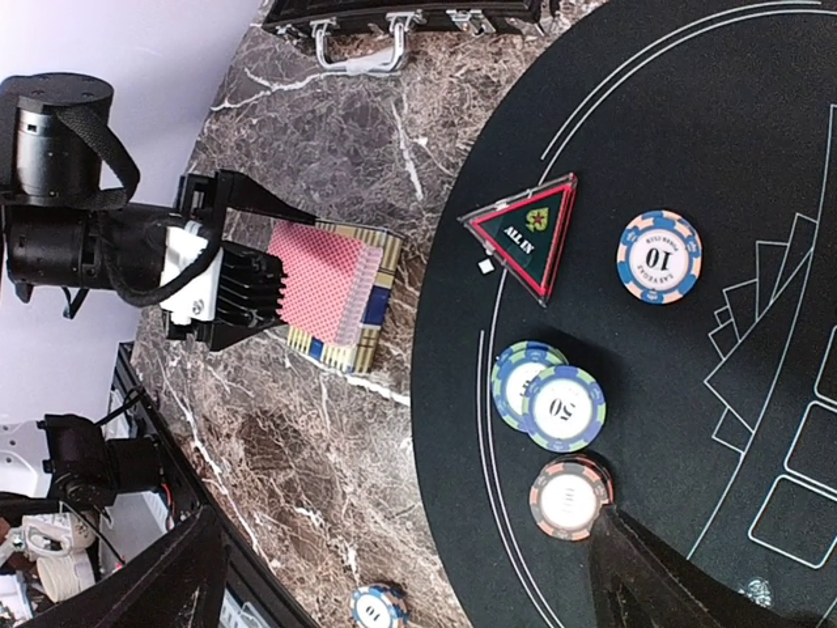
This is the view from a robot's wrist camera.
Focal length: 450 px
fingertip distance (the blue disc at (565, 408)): 0.119 m
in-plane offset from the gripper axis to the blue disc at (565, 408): 0.070 m to the right, 0.032 m down
